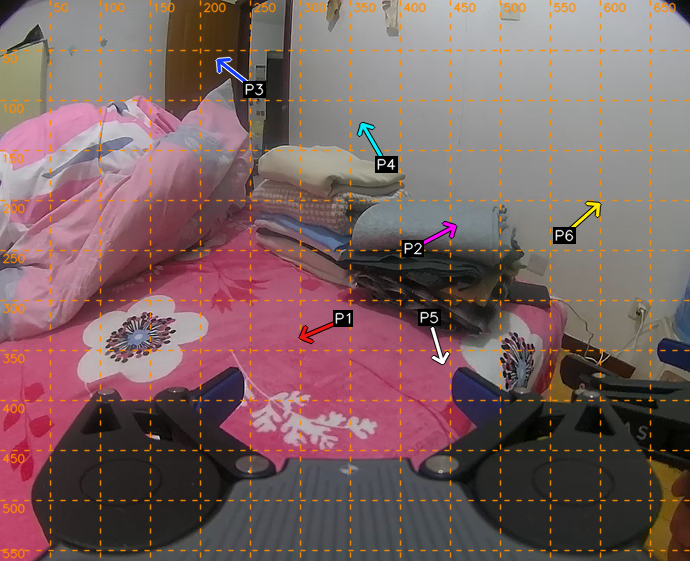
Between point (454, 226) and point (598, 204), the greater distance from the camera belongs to point (598, 204).
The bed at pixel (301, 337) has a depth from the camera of 18.6 inches.
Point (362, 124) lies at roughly 60.4 inches from the camera.
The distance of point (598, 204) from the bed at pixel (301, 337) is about 46.7 inches.
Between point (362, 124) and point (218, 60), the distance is 59.3 inches.
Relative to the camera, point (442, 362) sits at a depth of 16.4 inches.
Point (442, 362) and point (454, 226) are 7.3 inches apart.
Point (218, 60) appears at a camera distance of 74.7 inches.
